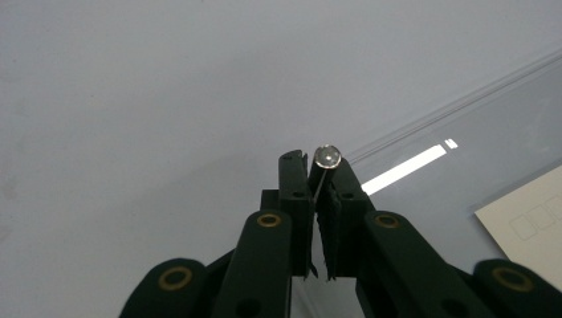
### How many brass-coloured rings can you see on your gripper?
Four

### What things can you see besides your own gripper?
I can see a shiny metal pin between my fingers, a clear glossy sheet or tray, and part of a beige card, all over a pale grey surface.

### Estimate the true distance between the spot near column 326, row 157 and the surface at column 267, row 119. (in centimetres)
12.0 centimetres

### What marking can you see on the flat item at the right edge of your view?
It has a row of small, faintly outlined boxes.

